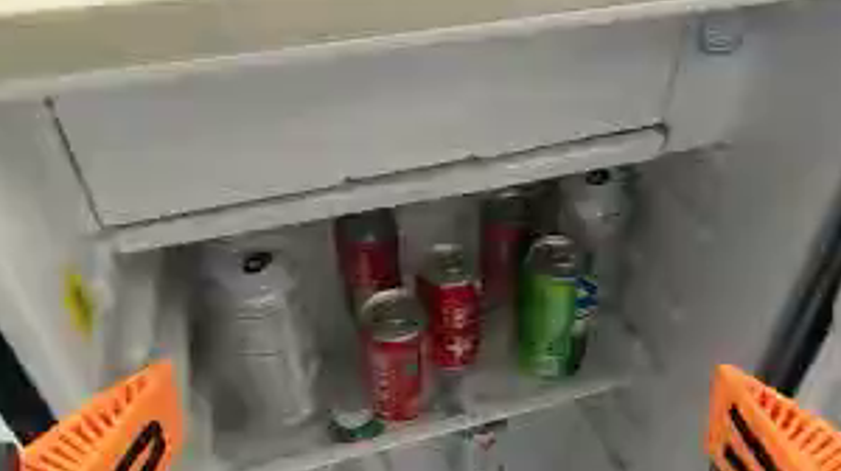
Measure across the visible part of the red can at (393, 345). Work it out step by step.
Physical span ≈ 10.6 cm
Endpoints: (390, 290), (397, 418)
Span in pixels = √((397 - 390)² + (418 - 290)²) = 128 px
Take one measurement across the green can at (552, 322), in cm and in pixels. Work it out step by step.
Physical span ≈ 12.1 cm
Endpoints: (552, 236), (552, 377)
Span in pixels = 377 - 236 = 141 px
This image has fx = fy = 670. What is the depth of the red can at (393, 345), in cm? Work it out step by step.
Distance = focal length · physical span / span in pixels = 670 · 10.6 / 128 = 55.5 cm
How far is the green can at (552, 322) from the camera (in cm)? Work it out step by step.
Distance = focal length · physical span / span in pixels = 670 · 12.1 / 141 = 57.5 cm
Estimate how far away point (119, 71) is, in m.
0.217
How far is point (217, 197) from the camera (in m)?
0.354
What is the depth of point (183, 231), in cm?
37.1
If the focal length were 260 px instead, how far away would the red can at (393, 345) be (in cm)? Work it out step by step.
Distance = focal length · physical span / span in pixels = 260 · 10.6 / 128 = 21.5 cm
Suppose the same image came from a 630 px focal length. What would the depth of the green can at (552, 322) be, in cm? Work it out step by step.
Distance = focal length · physical span / span in pixels = 630 · 12.1 / 141 = 54.1 cm
